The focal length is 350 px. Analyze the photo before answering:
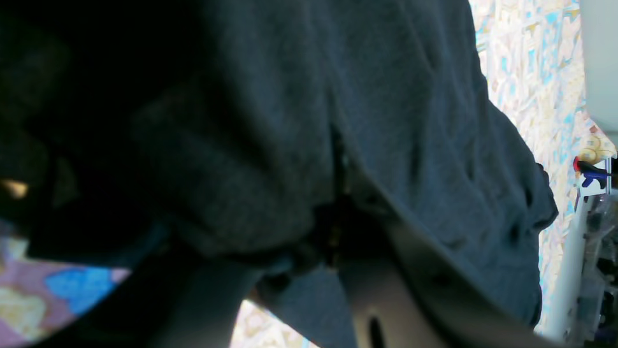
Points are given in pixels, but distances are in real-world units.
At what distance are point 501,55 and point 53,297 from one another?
362 mm

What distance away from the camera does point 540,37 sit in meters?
0.409

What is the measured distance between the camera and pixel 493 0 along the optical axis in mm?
285

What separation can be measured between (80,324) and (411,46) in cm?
15.5

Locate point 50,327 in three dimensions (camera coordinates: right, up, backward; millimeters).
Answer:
(-67, -40, -88)

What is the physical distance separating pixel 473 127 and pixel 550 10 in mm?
312

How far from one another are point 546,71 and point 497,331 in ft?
1.685

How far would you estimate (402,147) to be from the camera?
0.176m

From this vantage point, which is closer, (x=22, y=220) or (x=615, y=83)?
(x=22, y=220)

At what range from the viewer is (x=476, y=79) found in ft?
0.751

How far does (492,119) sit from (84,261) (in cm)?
27.4

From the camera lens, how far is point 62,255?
0.264 ft

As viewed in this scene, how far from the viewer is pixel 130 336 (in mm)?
53

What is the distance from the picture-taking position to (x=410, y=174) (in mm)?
185

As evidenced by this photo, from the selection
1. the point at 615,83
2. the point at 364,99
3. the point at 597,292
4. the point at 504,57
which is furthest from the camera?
the point at 597,292

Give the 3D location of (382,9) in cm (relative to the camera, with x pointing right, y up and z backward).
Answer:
(3.1, 6.9, -14.4)

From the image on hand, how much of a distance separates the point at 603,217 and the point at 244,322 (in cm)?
133.4

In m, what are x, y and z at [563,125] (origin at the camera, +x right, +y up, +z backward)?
(0.433, 0.083, -0.590)

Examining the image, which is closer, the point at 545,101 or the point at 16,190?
the point at 16,190

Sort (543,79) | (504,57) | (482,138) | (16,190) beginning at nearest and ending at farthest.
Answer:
(16,190) → (482,138) → (504,57) → (543,79)

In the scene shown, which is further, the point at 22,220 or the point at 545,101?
the point at 545,101

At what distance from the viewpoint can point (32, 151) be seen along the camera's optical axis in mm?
74

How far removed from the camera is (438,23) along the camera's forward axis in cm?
18.0
